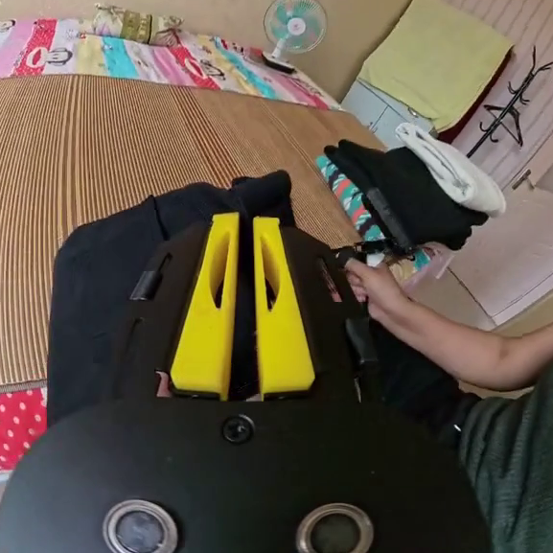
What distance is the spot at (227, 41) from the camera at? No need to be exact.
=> 53 in
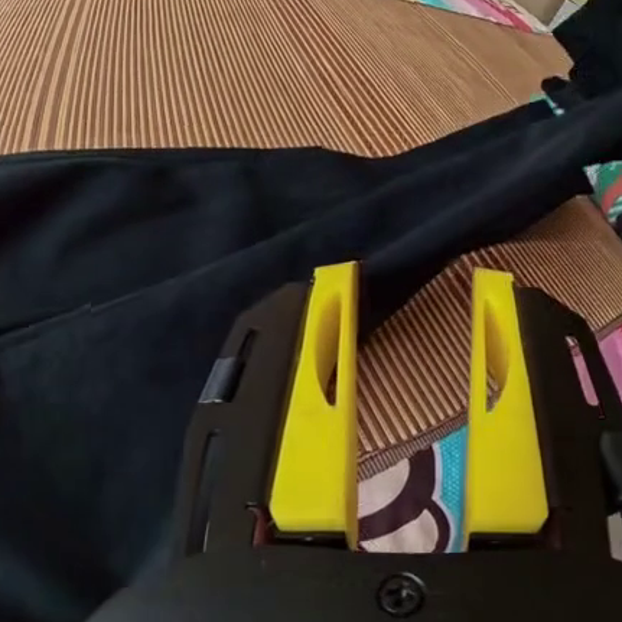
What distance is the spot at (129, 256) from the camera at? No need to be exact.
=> 12 in
